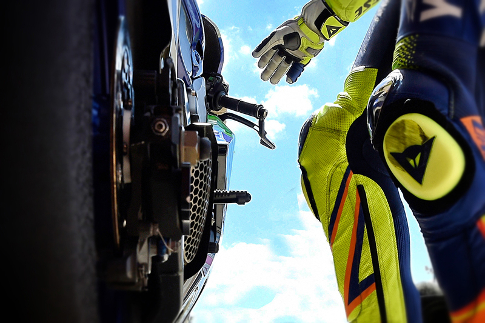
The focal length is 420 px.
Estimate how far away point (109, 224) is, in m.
0.472
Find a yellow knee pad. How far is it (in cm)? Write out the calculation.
Location: (423, 156)
Edge pixels: (394, 120), (450, 191)
Span in the image = √((450 − 394)² + (191 − 120)²) = 90 px
Actual span ≈ 11.9 cm
Distance from the camera = focal length × actual span ÷ span in the image = 420 × 11.9 ÷ 90 = 55.5 cm
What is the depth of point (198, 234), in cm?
67.1
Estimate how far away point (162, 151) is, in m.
0.492
